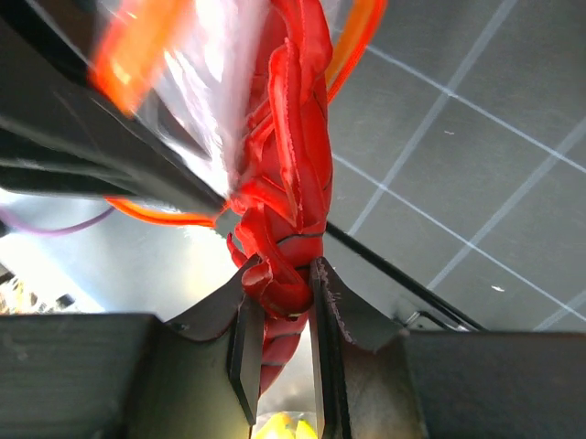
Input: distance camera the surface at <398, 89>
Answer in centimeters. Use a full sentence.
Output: The surface at <398, 89> appears at a camera distance of 33.6 centimeters.
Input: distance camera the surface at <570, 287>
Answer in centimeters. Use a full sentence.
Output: The surface at <570, 287> appears at a camera distance of 33.1 centimeters.
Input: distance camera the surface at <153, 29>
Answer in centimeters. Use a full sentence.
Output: The surface at <153, 29> appears at a camera distance of 8.2 centimeters.
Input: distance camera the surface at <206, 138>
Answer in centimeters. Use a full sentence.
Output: The surface at <206, 138> appears at a camera distance of 11.7 centimeters.
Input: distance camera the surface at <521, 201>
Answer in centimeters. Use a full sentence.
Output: The surface at <521, 201> appears at a camera distance of 32.4 centimeters.
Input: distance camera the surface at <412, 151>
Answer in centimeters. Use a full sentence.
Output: The surface at <412, 151> appears at a camera distance of 35.1 centimeters.
